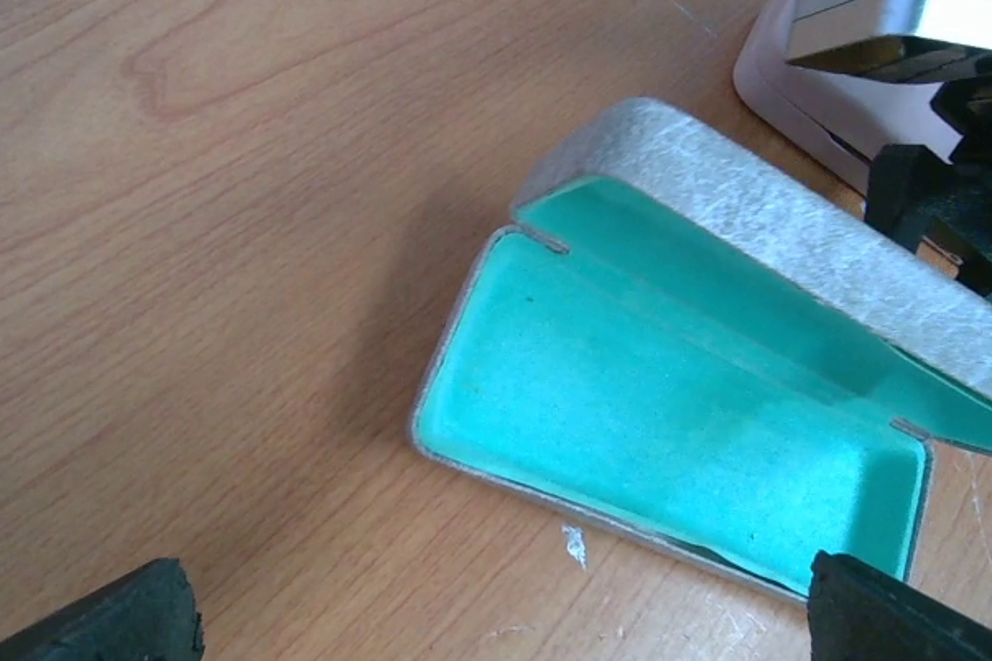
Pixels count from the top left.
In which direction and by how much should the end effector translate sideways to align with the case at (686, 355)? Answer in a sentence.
With respect to the gripper tips, the lateral displacement of the case at (686, 355) is 6.2 cm right.
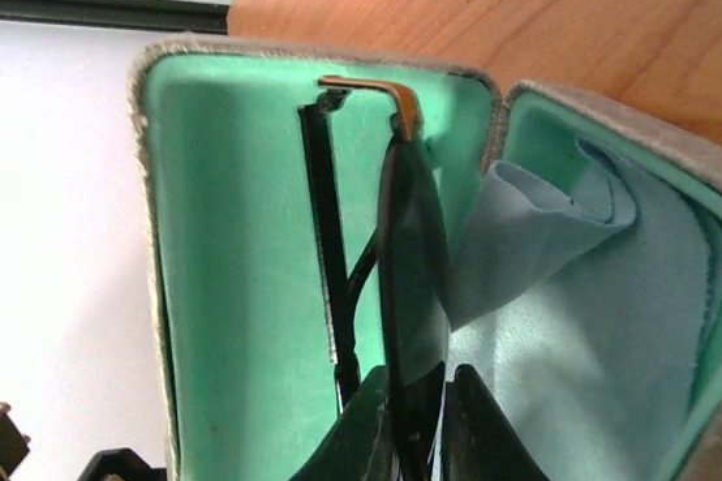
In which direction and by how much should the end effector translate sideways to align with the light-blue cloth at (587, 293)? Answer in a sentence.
With respect to the gripper tips, the lateral displacement of the light-blue cloth at (587, 293) is 2.9 cm right.
